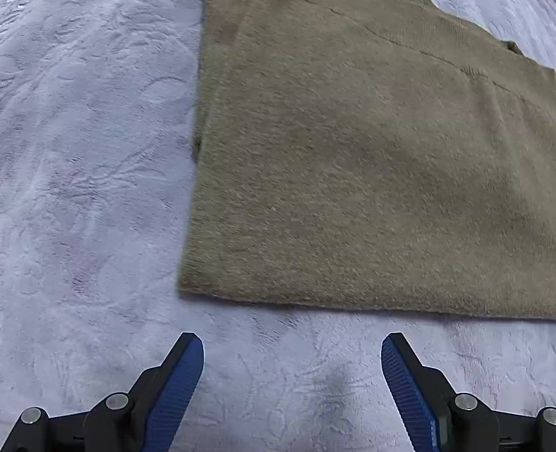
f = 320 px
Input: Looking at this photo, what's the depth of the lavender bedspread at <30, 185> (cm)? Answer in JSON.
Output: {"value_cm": 15.7}
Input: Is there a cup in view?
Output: No, there isn't.
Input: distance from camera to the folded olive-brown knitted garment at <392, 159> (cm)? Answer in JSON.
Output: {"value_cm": 18.9}
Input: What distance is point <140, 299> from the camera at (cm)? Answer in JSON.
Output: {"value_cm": 15.4}
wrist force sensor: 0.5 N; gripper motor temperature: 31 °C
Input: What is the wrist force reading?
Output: The wrist force sensor reads 0.5 N.
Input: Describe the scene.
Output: A folded olive-brown fabric item lies on a soft, pale bluish-lavender cover. Two black gripper fingers reach in from the bottom edge, and nothing is held between them.
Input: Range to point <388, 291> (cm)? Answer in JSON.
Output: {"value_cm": 16.7}
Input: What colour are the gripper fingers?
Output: Black
